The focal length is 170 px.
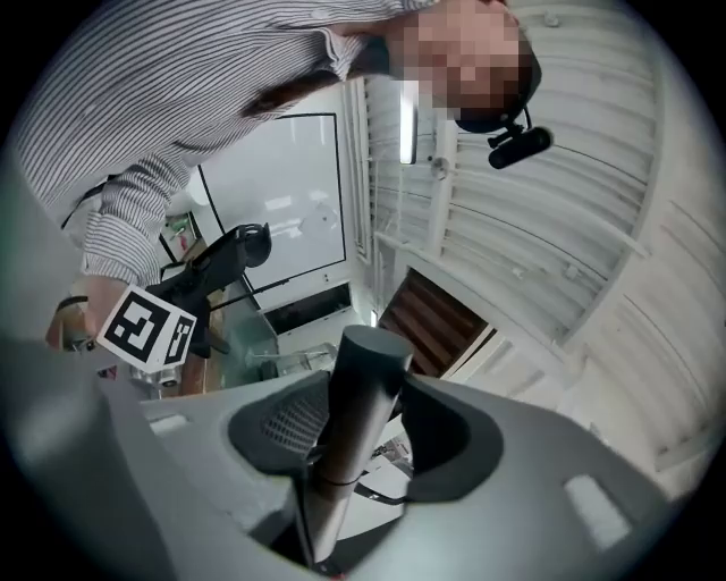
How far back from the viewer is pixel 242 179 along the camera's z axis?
844 millimetres

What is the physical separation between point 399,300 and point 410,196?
1515 mm

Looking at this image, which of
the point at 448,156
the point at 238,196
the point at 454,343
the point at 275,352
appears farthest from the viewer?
the point at 275,352

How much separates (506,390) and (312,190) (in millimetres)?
5775

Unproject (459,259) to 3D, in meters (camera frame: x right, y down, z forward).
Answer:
(1.134, -0.366, 1.863)

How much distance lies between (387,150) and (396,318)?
99.48 inches

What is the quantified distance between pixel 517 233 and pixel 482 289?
2.048 feet

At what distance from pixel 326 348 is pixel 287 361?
57.0cm

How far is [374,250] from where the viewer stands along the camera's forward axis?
9.700 feet

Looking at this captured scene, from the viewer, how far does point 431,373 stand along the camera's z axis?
197.4cm

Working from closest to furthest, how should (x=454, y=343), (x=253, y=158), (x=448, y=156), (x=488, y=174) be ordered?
1. (x=253, y=158)
2. (x=488, y=174)
3. (x=448, y=156)
4. (x=454, y=343)

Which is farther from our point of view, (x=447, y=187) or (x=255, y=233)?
(x=447, y=187)

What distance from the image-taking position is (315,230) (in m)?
1.339

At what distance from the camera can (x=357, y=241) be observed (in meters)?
3.341

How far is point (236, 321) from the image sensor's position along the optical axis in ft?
6.569

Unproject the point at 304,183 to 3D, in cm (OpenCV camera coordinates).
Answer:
(-42.3, -75.8, 106.4)

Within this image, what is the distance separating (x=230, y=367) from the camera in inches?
52.51

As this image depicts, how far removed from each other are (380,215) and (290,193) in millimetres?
2041

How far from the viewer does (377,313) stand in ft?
12.680

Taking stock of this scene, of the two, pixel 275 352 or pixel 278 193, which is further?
pixel 275 352

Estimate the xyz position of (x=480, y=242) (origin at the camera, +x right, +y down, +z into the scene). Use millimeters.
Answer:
(1192, -492, 1532)

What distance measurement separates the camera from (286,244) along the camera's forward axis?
1274mm
